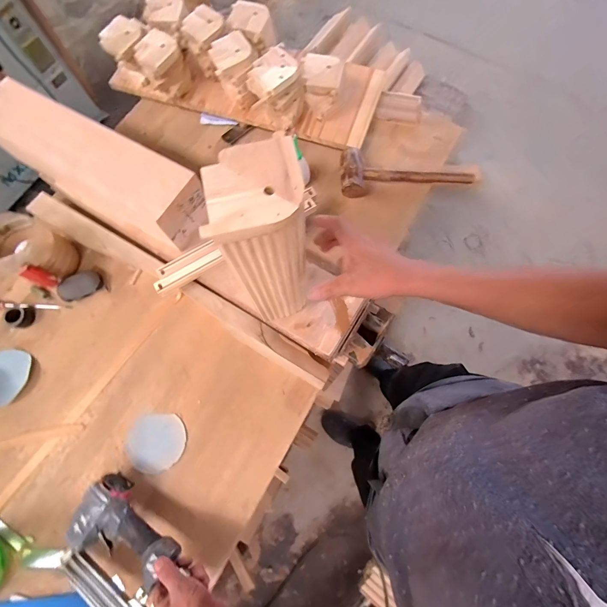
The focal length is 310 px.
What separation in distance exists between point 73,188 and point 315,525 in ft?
4.459

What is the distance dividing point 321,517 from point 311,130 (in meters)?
1.360

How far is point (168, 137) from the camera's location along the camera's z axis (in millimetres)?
835

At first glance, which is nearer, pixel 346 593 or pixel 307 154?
pixel 307 154

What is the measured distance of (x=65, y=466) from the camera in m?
0.613

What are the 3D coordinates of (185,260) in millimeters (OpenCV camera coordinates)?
(-242, -88, 643)

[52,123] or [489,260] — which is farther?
[489,260]

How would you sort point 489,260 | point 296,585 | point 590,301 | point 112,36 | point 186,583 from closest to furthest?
1. point 590,301
2. point 186,583
3. point 112,36
4. point 296,585
5. point 489,260

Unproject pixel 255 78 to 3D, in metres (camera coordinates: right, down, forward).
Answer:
(-0.111, -0.526, 0.733)

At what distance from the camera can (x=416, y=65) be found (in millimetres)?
1541

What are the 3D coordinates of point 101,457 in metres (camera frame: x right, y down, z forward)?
(-0.395, 0.302, 0.615)

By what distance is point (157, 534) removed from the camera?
540 millimetres

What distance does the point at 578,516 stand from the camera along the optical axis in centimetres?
19.2

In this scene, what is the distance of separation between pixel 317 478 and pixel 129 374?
36.71 inches

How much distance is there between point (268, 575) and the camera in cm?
116.3

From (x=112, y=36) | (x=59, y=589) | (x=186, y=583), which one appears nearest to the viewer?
(x=186, y=583)

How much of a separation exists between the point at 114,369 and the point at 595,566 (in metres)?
0.745

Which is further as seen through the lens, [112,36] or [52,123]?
[112,36]

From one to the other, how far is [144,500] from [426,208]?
1616 mm

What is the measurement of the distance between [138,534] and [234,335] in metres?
0.372

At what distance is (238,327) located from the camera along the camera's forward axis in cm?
65.1

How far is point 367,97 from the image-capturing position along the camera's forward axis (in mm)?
803

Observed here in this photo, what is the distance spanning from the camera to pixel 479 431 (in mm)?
319
